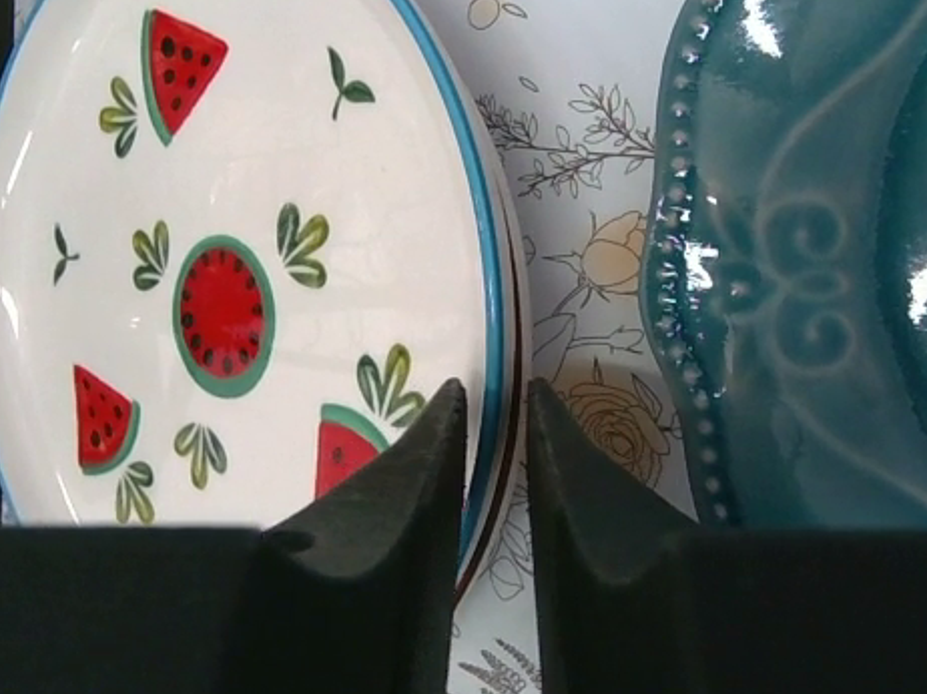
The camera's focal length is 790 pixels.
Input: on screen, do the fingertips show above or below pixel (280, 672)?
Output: Above.
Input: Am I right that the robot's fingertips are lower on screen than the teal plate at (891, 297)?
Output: Yes.
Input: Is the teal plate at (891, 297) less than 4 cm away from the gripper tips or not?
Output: No.
